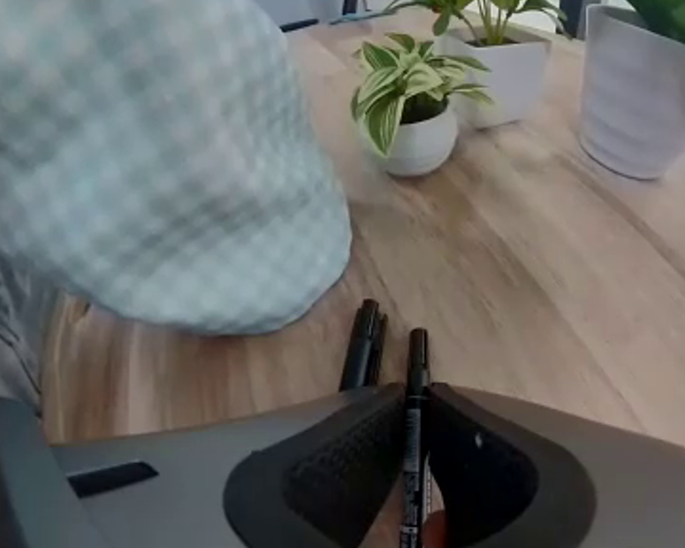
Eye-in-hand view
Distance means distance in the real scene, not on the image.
If I drew a straight line from the point at (469,352) to the point at (273,381), how long would it be? 9.0 centimetres.
Give the depth of the point at (469,352) relative to the camera. 11.3 centimetres.
In this picture, how far from the camera is the point at (535,360)? 10.1 centimetres.
How far off is the point at (354,185) from whoever took this picture? 19.0 centimetres.
Depth reading at the point at (613,130)? 11.2 centimetres.
Give the depth of the point at (273,381) relative to the camera. 13.5 centimetres.
